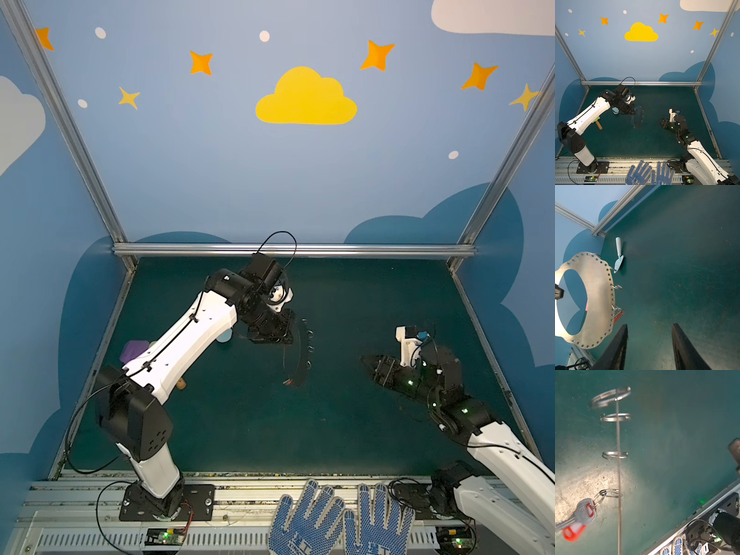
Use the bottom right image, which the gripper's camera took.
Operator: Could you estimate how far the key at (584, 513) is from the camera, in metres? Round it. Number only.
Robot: 0.30
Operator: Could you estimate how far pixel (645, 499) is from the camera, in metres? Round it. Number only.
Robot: 0.38
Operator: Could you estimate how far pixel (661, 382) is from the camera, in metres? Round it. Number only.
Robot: 0.35
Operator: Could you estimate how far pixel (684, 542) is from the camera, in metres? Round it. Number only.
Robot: 0.47
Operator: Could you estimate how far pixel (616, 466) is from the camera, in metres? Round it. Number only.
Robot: 0.32
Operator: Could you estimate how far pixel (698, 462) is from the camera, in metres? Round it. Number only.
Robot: 0.46
